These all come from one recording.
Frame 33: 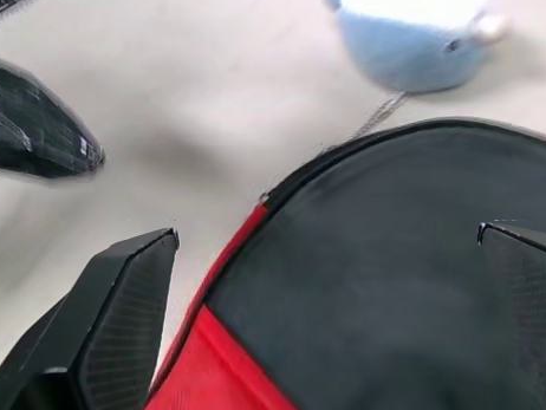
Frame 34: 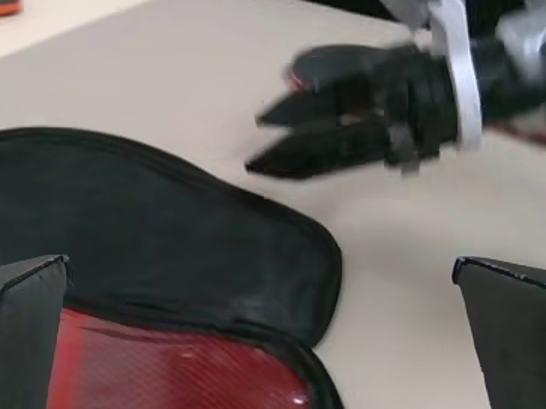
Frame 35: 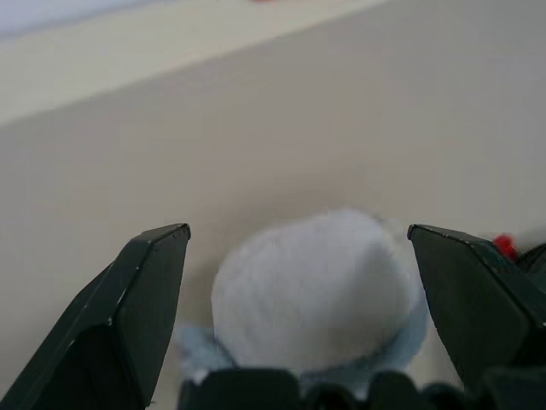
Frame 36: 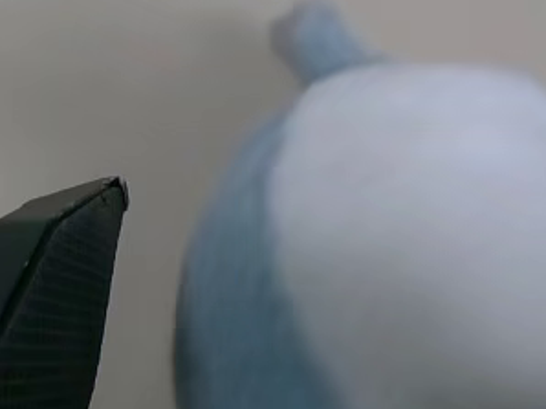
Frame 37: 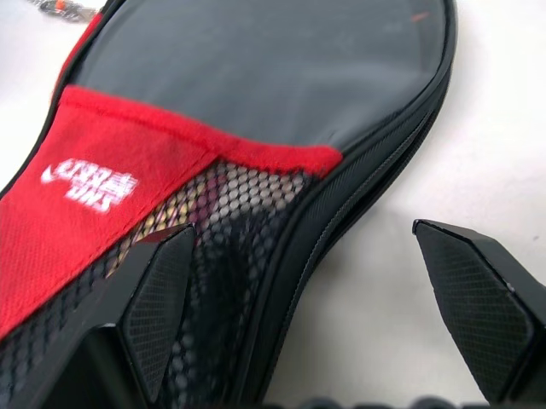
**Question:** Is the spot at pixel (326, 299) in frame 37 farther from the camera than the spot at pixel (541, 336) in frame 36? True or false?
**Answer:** True.

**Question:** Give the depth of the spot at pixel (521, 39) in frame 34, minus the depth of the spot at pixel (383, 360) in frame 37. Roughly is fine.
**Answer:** 0.22 metres.

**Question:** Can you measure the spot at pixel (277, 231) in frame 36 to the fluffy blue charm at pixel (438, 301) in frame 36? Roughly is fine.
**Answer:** ~0.02 metres.

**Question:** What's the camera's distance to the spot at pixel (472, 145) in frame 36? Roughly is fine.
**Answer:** ~0.09 metres.

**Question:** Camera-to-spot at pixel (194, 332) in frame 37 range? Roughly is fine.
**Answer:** ~0.09 metres.

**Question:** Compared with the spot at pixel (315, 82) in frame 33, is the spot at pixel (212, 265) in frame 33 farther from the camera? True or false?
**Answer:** False.

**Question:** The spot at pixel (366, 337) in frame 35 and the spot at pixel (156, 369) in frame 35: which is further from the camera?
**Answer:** The spot at pixel (366, 337) in frame 35.

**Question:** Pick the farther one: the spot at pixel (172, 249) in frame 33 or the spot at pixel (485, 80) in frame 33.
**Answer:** The spot at pixel (485, 80) in frame 33.

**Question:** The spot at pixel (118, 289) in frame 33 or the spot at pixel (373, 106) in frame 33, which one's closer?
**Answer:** The spot at pixel (118, 289) in frame 33.

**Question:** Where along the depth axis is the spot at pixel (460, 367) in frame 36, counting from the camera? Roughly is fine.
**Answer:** ~0.07 metres.

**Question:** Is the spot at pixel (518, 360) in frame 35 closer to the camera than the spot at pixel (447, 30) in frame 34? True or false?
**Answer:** True.

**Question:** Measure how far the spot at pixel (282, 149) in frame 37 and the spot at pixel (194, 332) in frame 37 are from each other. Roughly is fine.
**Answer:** ~0.06 metres.

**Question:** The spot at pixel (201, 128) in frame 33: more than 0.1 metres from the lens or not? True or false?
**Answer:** True.

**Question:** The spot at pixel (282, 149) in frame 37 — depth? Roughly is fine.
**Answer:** ~0.11 metres.

